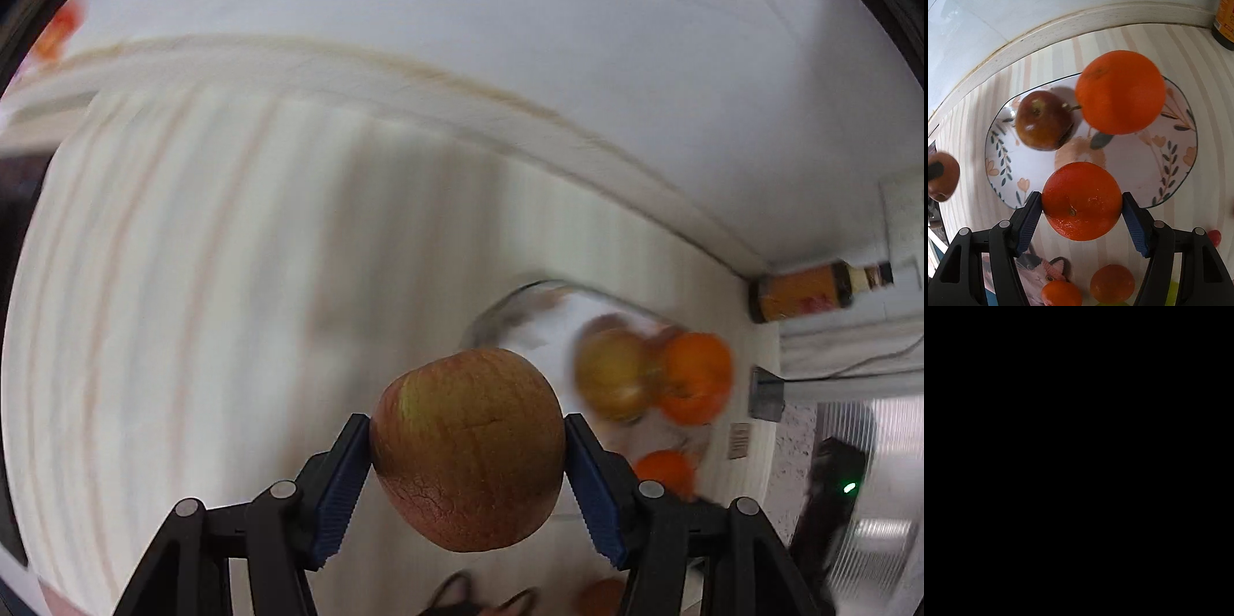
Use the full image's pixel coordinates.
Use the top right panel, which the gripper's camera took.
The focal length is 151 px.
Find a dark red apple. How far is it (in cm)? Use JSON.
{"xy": [1043, 120], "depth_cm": 13.2}
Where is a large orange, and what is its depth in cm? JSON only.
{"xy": [1121, 91], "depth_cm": 9.6}
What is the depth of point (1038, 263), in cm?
18.9
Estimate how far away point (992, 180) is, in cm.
19.2
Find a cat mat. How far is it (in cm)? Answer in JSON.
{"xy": [1038, 272], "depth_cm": 18.8}
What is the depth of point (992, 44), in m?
0.185
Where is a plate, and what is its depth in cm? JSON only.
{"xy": [992, 141], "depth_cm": 20.3}
